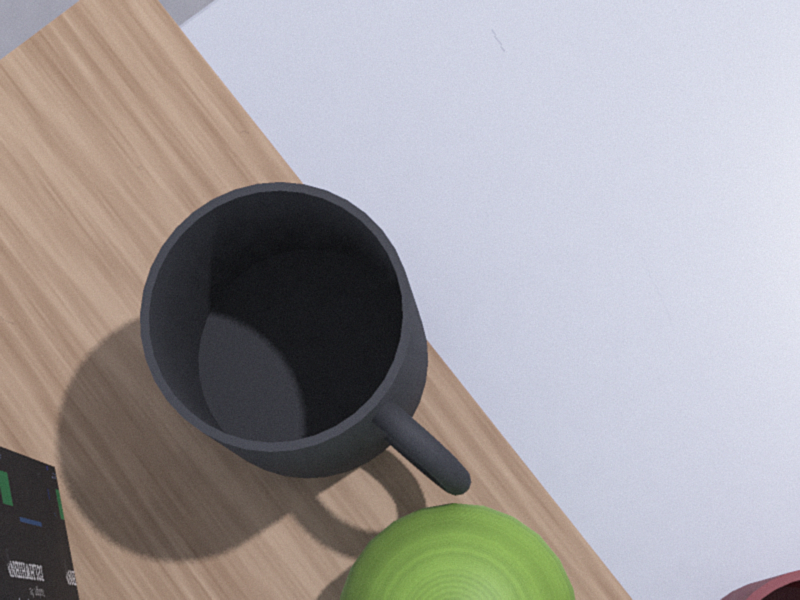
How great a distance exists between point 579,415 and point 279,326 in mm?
118

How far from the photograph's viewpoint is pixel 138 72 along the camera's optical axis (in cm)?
70.5

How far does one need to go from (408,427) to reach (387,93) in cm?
16.4

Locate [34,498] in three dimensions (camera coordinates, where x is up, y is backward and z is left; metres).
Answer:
(-0.071, -0.636, 0.130)

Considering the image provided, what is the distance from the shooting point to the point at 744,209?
678 mm

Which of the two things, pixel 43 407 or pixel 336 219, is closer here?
pixel 336 219

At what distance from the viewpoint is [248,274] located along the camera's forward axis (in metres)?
0.682

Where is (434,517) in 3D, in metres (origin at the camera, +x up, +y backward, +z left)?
(-0.074, -0.606, -0.012)

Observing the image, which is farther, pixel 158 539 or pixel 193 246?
pixel 158 539

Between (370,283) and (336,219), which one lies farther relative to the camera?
(370,283)

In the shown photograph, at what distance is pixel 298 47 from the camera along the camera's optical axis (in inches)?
27.67

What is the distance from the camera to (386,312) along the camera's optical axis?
2.217 ft

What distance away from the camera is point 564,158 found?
2.253ft

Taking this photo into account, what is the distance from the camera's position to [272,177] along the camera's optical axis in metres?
0.693

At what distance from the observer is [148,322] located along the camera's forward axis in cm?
58.9

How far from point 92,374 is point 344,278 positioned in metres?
0.103

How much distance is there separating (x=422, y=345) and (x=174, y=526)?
119 millimetres

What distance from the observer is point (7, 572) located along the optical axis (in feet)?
1.902

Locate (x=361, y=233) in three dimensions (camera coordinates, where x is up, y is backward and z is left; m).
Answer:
(0.023, -0.616, 0.013)

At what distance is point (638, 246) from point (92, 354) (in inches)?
8.36

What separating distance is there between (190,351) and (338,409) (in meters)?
0.059
